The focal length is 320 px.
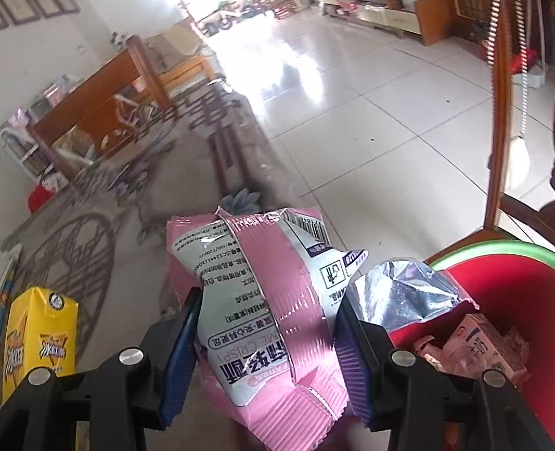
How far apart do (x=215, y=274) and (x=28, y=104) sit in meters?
1.74

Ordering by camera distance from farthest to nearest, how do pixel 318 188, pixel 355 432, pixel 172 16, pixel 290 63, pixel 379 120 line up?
1. pixel 172 16
2. pixel 290 63
3. pixel 379 120
4. pixel 318 188
5. pixel 355 432

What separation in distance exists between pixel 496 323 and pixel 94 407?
43.1 cm

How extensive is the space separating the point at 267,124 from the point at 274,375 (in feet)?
6.78

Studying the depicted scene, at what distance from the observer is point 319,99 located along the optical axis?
77.86 inches

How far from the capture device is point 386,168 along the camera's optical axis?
1346 mm

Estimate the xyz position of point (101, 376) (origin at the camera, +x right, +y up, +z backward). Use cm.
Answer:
(-4.3, -3.8, -6.4)

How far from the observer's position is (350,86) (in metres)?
1.95

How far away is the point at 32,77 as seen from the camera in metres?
1.25

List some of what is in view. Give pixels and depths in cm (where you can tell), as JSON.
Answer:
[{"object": "crushed pink carton", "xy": [480, 347], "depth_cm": 30.5}, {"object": "crumpled pink-and-white foil snack bag", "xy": [261, 326], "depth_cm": 9.3}, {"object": "torn silver foil wrapper", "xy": [407, 289]}]

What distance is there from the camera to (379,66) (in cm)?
197.5

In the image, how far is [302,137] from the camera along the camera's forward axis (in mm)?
1773

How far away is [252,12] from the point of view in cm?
420.4

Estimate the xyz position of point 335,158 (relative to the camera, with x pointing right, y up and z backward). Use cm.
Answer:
(28.5, 32.8, -153.5)

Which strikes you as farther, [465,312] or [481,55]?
[481,55]

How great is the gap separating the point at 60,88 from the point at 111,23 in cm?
204.4

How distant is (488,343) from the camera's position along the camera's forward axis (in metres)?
0.30

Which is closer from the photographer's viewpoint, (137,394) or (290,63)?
(137,394)
